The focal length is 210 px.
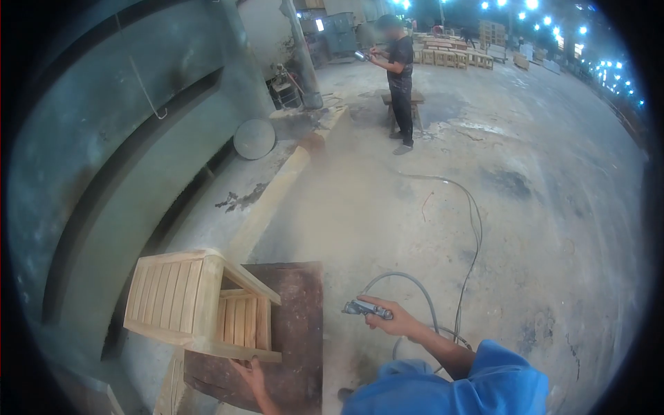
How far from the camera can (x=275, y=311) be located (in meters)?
0.832

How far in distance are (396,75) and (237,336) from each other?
2311mm

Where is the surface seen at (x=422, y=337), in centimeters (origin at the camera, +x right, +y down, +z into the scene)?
(18.4, 26.8, 35.7)

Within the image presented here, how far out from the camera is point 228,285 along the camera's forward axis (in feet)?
3.608

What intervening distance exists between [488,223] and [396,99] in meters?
1.516

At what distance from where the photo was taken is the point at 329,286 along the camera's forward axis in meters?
1.522

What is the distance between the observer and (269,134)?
2832mm

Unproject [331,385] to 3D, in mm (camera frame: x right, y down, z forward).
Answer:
(-25, 1204, 1081)

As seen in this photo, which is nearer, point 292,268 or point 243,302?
point 243,302

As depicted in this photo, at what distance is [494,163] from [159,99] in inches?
143.20

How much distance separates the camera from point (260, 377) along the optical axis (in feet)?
1.318

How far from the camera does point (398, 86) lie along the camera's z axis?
1809 mm

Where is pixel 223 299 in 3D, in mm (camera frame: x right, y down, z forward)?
(-488, 398, 782)

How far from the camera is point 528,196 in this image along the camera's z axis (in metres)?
1.509

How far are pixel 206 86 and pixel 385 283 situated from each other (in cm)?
287.6

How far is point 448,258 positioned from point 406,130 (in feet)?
4.688

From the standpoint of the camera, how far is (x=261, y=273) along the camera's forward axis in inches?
38.24

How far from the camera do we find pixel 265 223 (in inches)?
58.07

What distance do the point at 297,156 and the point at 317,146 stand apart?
22.3cm
